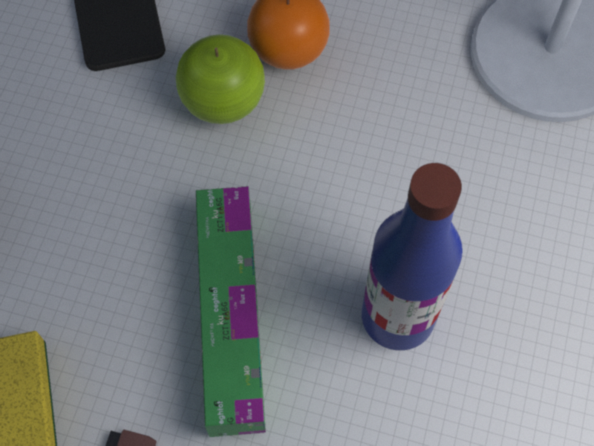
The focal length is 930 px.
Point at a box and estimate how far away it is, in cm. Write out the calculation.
Position in the image: (229, 314)
Edge pixels: (219, 188), (235, 434)
Size in the image = √((235 - 219)² + (434 - 188)²) = 247 px
Actual size ≈ 19.6 cm
Distance = focal length × actual size / size in the image = 930 × 19.6 / 247 = 73.8 cm
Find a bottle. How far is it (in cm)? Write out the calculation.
Position in the image: (413, 262)
Edge pixels: (373, 248), (459, 264)
Size in the image = √((459 - 373)² + (264 - 248)²) = 87 px
Actual size ≈ 5.8 cm
Distance = focal length × actual size / size in the image = 930 × 5.8 / 87 = 62.0 cm
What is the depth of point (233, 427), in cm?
69.1
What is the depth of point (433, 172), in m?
0.55
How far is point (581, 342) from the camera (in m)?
0.74
